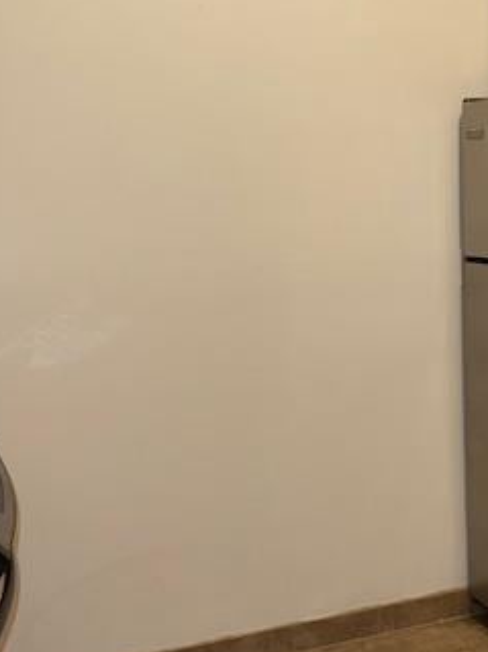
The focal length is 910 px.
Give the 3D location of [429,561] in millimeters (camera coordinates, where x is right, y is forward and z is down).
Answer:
(584, 2874, 731)

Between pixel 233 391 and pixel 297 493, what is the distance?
372mm

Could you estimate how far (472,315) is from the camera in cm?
271

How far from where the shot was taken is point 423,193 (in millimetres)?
2715

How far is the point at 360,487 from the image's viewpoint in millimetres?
2776

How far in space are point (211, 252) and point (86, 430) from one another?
0.59 meters

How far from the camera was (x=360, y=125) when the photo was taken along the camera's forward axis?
2.62m

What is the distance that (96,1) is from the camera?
236cm

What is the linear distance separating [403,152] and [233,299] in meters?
0.68

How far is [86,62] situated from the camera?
237 centimetres

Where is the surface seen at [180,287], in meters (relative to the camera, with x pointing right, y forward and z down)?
(-0.17, 2.54, -0.11)

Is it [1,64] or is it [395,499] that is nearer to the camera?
[1,64]

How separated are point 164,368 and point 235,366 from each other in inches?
8.0

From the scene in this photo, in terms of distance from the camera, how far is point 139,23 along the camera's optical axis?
7.87ft

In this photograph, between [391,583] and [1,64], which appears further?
[391,583]

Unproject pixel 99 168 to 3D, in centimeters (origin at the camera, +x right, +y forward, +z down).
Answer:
(-38, 242, -42)

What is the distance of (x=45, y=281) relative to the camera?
2431 millimetres

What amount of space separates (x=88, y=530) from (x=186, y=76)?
1.26m

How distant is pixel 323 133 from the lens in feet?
8.51

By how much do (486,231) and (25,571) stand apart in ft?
5.17
